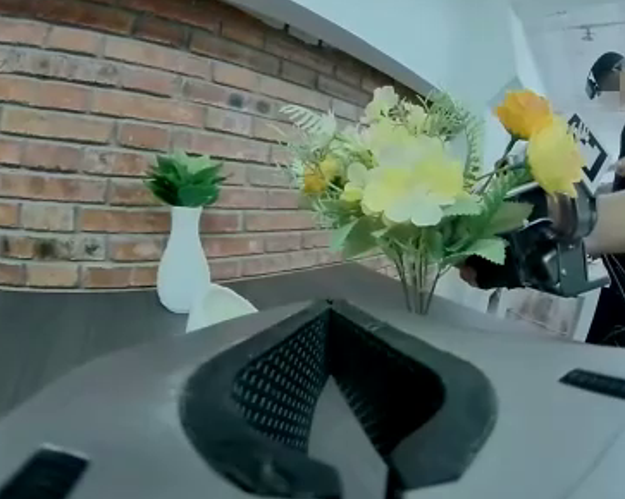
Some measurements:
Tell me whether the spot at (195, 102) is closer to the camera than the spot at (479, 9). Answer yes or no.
Yes.

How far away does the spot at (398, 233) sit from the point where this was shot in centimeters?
16.7

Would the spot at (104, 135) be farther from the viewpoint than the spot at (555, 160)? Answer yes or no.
Yes.

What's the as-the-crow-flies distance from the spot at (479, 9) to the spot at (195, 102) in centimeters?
152.4

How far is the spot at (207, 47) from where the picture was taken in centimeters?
45.5

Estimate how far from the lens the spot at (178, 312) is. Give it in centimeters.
49.2

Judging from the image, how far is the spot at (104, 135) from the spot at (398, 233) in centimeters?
57.1

